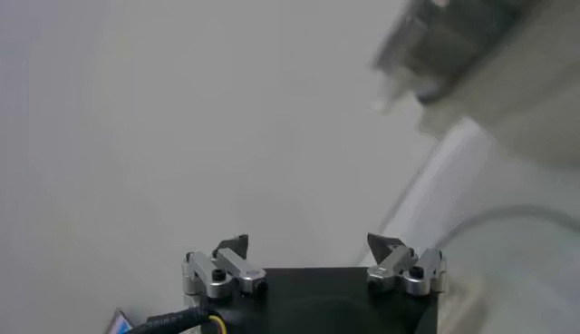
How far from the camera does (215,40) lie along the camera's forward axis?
2.162 ft

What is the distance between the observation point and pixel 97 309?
0.787m

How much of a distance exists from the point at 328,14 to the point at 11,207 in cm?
91.1

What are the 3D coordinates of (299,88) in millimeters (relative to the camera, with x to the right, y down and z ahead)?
(15, -180, 660)

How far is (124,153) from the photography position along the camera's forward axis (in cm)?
72.1

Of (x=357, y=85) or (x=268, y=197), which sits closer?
(x=357, y=85)

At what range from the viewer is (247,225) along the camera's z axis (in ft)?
2.360

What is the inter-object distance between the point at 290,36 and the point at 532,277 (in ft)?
1.911

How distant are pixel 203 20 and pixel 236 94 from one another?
0.176 meters

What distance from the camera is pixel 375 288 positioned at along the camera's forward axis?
15.7cm

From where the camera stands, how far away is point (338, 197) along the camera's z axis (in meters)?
0.685

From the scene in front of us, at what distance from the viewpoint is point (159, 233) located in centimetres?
74.6

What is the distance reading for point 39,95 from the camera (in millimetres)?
698

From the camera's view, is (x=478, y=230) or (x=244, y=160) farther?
(x=244, y=160)

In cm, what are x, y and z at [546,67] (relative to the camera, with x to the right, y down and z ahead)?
(18.9, -7.6, 21.9)

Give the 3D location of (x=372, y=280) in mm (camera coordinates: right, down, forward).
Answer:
(43, 59, 158)

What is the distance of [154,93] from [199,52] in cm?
14.3

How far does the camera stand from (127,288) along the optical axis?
77.4 centimetres

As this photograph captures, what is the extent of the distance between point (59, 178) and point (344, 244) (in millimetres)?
726

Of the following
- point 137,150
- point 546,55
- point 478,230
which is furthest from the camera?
point 137,150

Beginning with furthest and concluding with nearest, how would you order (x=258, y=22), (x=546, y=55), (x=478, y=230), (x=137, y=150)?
(x=137, y=150) → (x=258, y=22) → (x=478, y=230) → (x=546, y=55)

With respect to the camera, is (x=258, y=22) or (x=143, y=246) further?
(x=143, y=246)

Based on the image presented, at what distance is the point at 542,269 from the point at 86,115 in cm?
87.2
